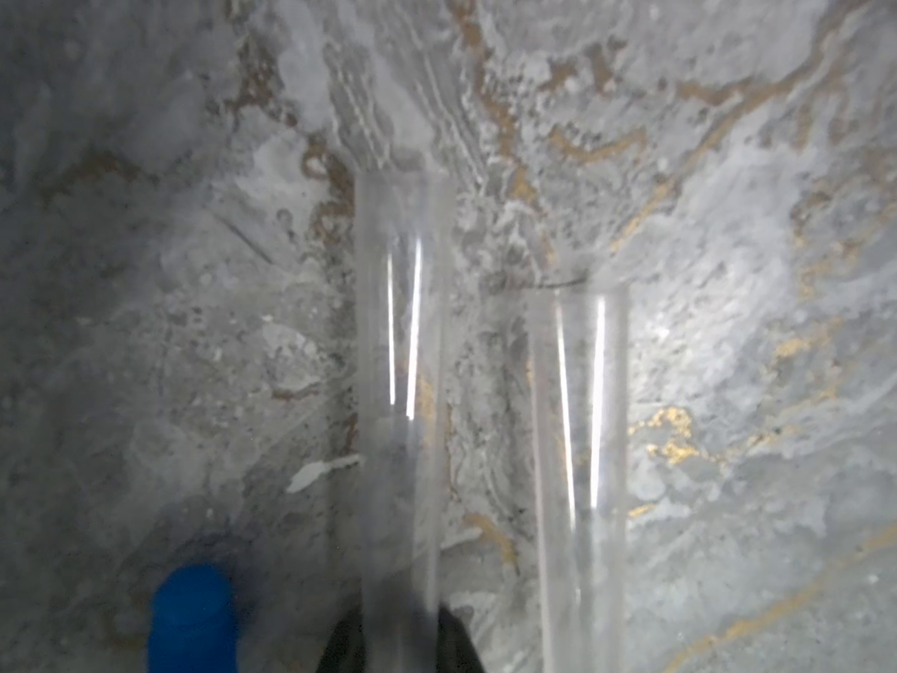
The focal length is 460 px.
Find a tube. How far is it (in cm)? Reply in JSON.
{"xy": [576, 318], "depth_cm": 7.9}
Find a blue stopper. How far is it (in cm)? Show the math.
Position in the image: (191, 640)
Endpoints: (149, 640), (235, 640)
Size in pixels = 235 - 149 = 86 px
Actual size ≈ 1.5 cm
Depth = focal length * actual size / size in pixels = 460 * 1.5 / 86 = 8.0 cm
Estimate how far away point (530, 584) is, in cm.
9.2
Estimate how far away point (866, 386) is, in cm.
8.2
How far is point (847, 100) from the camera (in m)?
0.071
